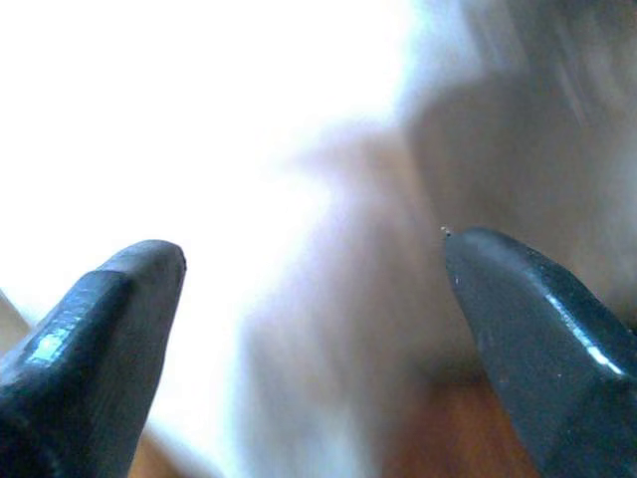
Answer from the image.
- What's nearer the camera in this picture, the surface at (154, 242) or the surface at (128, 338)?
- It looks like the surface at (128, 338) is nearer.
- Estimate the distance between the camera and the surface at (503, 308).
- Maybe 7.7 cm.
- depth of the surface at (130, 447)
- The depth is 7.3 cm.
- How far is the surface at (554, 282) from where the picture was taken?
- The surface at (554, 282) sits about 6.6 cm away.
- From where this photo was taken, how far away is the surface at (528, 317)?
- Roughly 6.9 cm.
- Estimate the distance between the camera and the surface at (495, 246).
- 8.2 cm.
